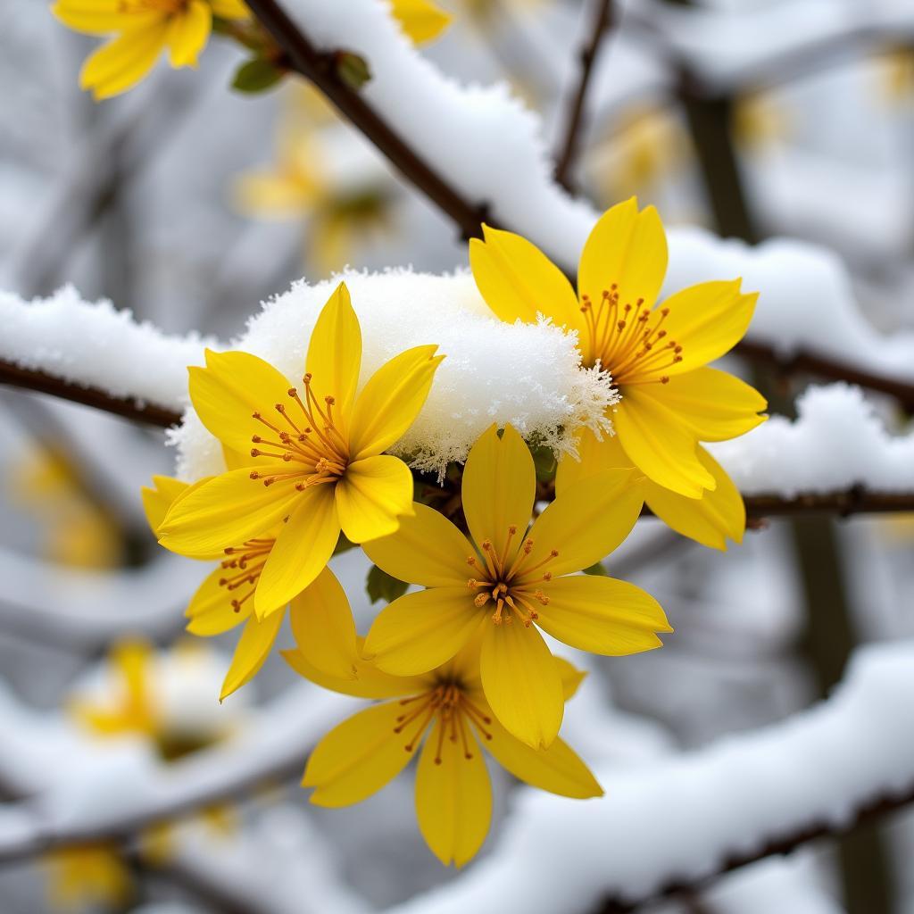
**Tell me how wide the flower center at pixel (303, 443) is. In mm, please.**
12 mm

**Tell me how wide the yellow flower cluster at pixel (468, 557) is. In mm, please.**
65 mm

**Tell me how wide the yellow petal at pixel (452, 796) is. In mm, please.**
8 mm

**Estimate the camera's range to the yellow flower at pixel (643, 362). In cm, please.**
15 cm

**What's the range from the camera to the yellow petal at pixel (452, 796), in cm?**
16 cm

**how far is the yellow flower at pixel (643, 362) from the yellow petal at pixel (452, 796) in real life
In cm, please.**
5 cm

